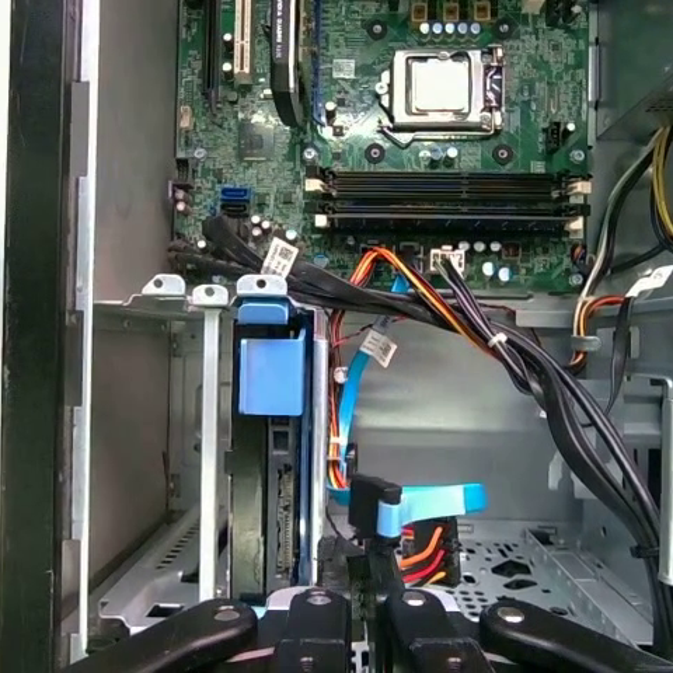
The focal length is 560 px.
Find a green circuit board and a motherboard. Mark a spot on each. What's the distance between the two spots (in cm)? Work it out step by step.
Green circuit board: pixel (236, 143), depth: about 33.1 cm
Motherboard: pixel (345, 126), depth: about 32.9 cm
Gap across the image: about 6.6 cm
Depth gap = 33.1 - 32.9 = 0.2 cm
Straight-line distance = sqrt(gap across the image^2 + depth gap^2) = sqrt(6.6^2 + 0.2^2) = 6.6 cm
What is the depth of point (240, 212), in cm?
32.6
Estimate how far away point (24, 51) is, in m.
0.18
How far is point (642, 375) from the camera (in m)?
0.26
